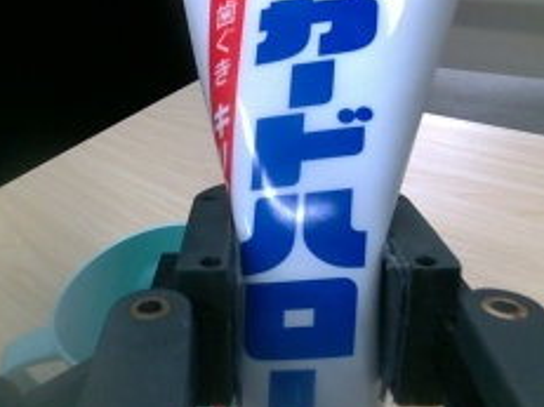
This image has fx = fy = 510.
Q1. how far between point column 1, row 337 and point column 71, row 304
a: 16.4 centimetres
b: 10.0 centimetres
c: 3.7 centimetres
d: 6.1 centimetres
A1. a

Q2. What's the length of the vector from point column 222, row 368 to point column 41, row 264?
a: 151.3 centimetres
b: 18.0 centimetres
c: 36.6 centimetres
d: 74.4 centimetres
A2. c

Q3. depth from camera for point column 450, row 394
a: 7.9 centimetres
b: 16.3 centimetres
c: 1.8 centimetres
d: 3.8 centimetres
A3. a

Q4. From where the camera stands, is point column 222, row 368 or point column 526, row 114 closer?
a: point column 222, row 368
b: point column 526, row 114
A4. a

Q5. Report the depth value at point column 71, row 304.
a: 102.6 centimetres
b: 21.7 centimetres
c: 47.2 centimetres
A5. b

